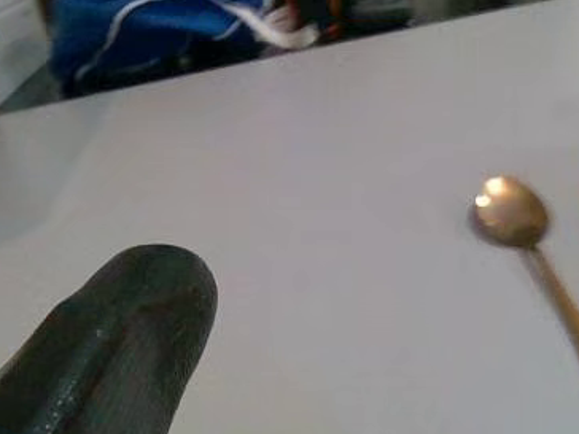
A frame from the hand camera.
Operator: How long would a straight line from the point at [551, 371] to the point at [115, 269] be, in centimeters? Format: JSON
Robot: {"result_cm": 23.1}
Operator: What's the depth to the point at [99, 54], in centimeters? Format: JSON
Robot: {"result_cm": 92.4}
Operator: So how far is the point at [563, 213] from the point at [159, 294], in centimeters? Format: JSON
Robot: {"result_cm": 33.1}
